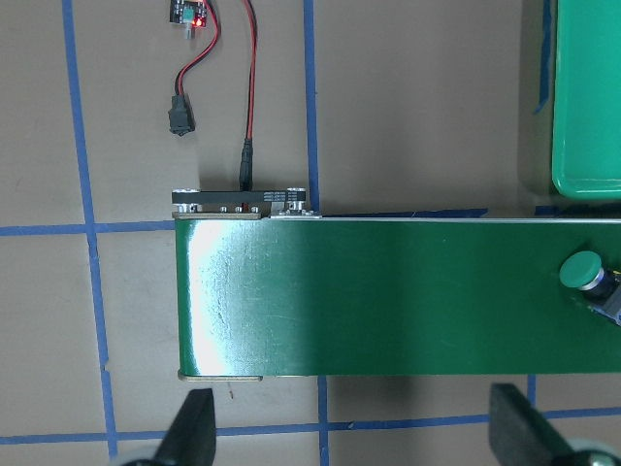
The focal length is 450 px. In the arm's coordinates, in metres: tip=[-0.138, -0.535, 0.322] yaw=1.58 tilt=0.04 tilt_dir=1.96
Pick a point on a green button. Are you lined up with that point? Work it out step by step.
Green button: at (578, 271)
Where the gripper would land: (319, 269)
Gap right in the image: about 0.240 m
Gap up in the image: about -0.005 m
Image right, in the arm's axes = (cos(yaw), sin(yaw)) = (cos(1.58), sin(1.58)) = (-0.009, 1.000)
Image up, in the arm's axes = (-sin(yaw), cos(yaw)) = (-1.000, -0.009)
Move = gap right * image right + gap up * image up = 0.240 * (-0.009, 1.000) + (-0.005) * (-1.000, -0.009) = (0.003, 0.240) m
Goal = tip + move = (-0.138, -0.535) + (0.003, 0.240) = (-0.135, -0.295) m
Distance to move = sqrt(0.003^2 + 0.240^2) = 0.240 m
Lined up (within 0.02 m)? 0.240 >= 0.02, so no
